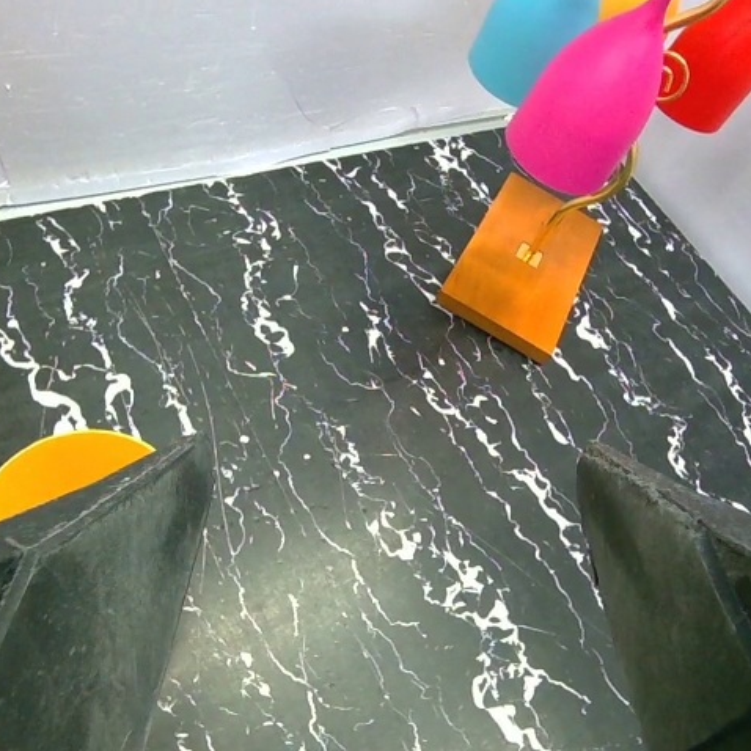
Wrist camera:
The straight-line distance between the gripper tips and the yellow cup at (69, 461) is 20cm.
